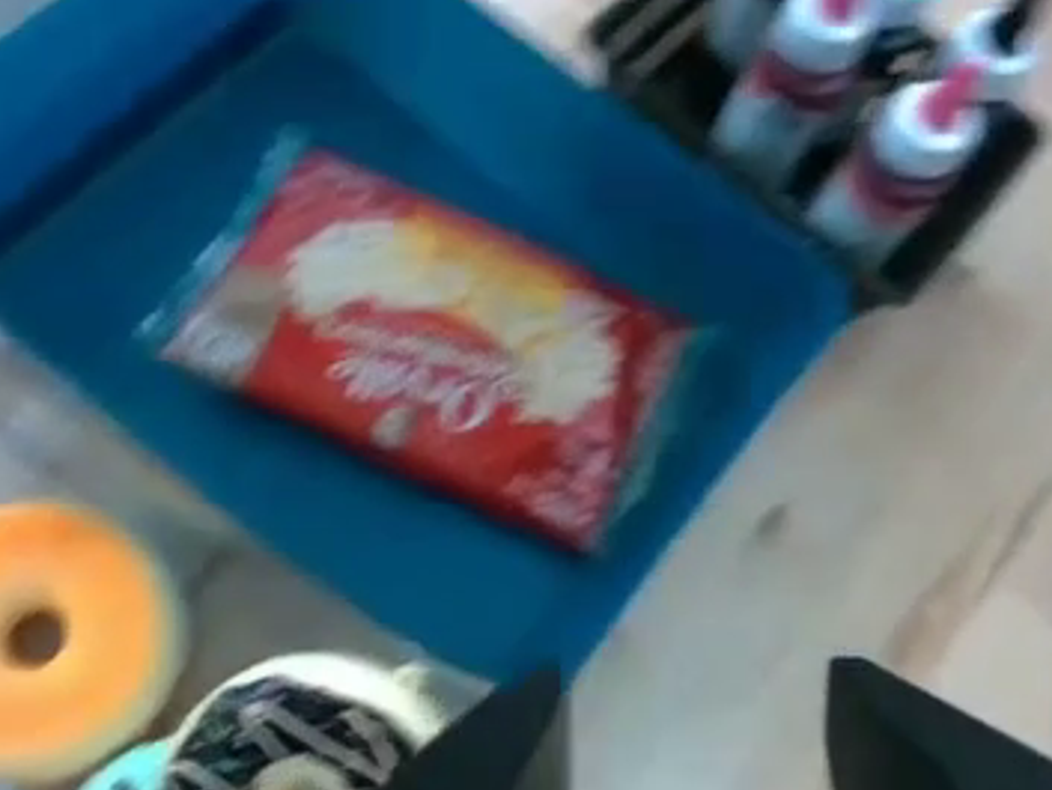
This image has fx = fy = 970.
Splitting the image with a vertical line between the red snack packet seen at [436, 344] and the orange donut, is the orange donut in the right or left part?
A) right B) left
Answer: B)
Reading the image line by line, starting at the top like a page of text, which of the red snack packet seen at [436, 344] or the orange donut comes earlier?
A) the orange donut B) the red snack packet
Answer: B)
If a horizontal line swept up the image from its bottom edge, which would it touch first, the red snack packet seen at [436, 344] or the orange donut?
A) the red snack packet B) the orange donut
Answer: B)
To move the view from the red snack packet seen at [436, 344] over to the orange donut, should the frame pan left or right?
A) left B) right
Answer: A)
